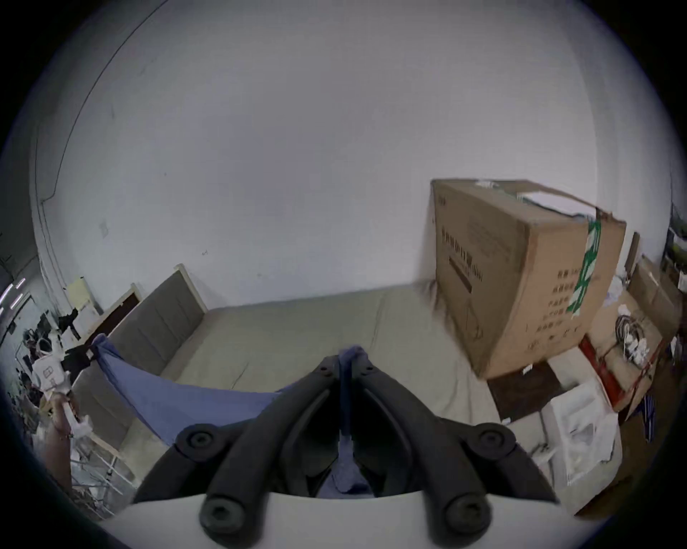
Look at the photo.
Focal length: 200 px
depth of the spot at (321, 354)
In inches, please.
Roughly 29.3 in.
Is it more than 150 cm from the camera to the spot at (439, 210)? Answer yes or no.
No.
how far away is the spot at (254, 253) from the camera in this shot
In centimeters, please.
Roughly 100.4 cm.
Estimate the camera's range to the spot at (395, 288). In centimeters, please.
Roughly 100.6 cm.
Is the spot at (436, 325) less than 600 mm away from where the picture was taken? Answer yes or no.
No.
